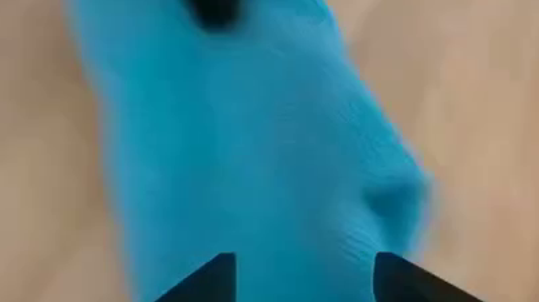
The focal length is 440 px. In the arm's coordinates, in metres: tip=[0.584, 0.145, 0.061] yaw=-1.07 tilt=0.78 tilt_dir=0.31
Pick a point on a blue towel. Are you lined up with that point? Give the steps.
Blue towel: pixel (264, 170)
Spot straight below the gripper: (275, 300)
Error right in the picture ≈ -0.006 m
Error up in the picture ≈ 0.045 m
Picture right, in the arm's axes = (cos(yaw), sin(yaw)) = (cos(-1.07), sin(-1.07)) = (0.480, -0.877)
Picture up, in the arm's axes = (-sin(yaw), cos(yaw)) = (0.877, 0.480)
Move = error right × picture right + error up × picture up = -0.006 × (0.480, -0.877) + 0.045 × (0.877, 0.480) = (0.037, 0.027) m
New position = tip + move = (0.584, 0.145) + (0.037, 0.027) = (0.621, 0.172) m
Length of the move = √(0.037² + 0.027²) = 0.046 m
Lined up (within 0.02 m)? 0.046 ≥ 0.02, so no
